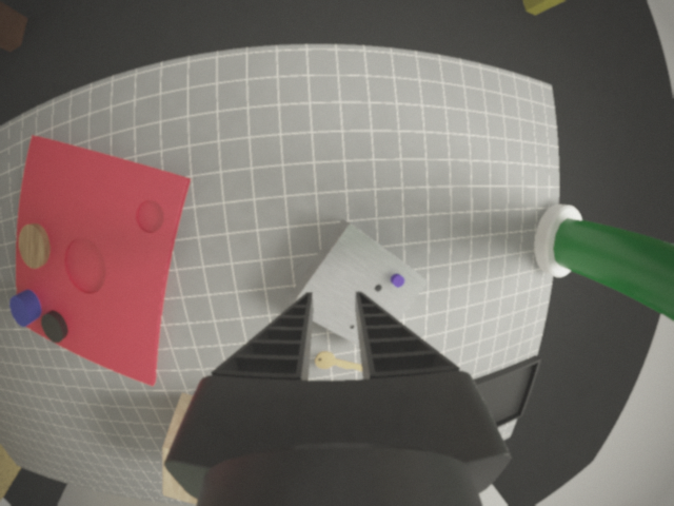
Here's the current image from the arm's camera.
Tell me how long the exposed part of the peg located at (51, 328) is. 11 mm
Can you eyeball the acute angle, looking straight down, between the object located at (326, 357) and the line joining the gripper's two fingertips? 15°
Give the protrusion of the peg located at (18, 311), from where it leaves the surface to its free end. 23 mm
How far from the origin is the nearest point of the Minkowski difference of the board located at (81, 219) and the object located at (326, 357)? 151 mm
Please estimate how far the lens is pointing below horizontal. 73°
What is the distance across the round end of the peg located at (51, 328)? 33 mm
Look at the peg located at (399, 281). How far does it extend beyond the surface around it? 6 mm
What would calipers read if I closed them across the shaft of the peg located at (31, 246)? 43 mm
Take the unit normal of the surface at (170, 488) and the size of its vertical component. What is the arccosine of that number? 0°
